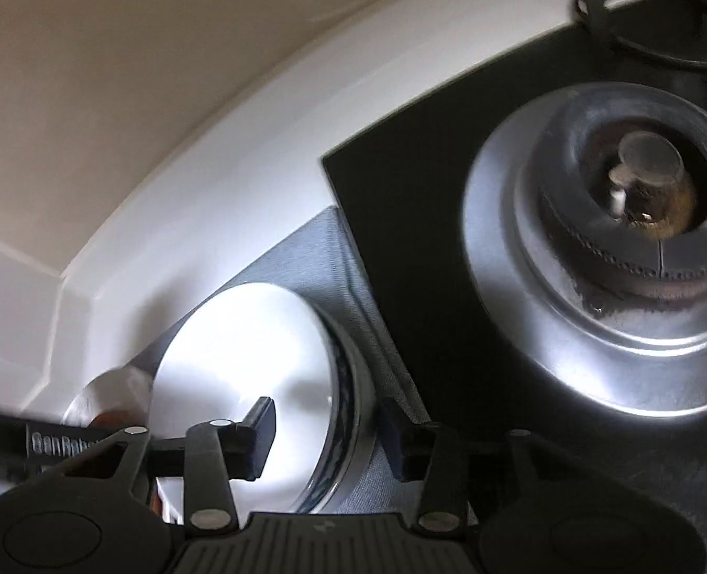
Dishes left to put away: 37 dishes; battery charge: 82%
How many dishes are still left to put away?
37 dishes
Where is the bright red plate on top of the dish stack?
The top dish is white, not red.
depth from camera for pixel (346, 147)
28.9 centimetres
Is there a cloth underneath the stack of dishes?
Yes, the dishes are resting on a grayish cloth.
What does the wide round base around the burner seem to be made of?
It seems to be made of shiny metal.
